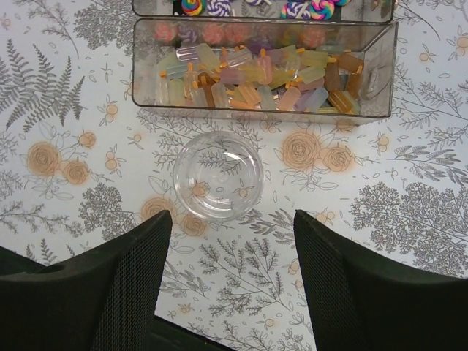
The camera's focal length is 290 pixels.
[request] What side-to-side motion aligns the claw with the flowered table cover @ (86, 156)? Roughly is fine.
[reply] left: 17 centimeters
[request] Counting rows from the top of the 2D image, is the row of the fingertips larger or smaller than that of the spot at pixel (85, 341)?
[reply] smaller
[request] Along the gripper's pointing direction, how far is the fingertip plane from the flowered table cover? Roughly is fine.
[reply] approximately 14 centimeters
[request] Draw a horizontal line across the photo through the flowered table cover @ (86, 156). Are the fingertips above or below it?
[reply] below
